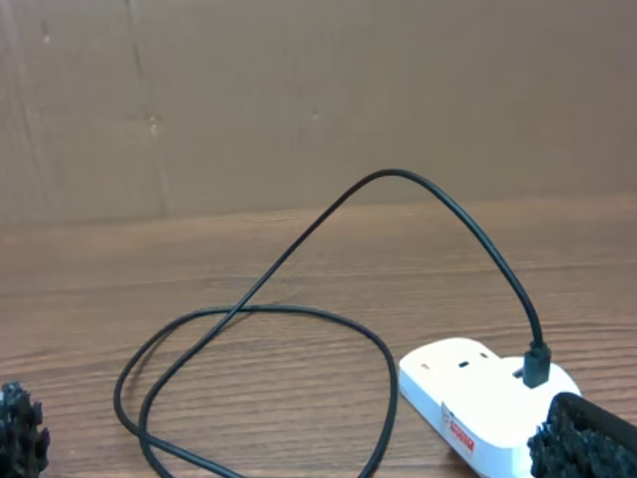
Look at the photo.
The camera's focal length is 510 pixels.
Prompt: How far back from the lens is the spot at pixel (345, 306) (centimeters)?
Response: ~43.1 cm.

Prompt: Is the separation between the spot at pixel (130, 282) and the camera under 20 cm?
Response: No.

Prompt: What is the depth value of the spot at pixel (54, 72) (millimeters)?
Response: ~549 mm.

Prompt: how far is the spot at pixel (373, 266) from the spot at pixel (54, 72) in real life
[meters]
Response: ~0.408 m.

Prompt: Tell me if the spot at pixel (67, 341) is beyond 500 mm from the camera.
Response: No.

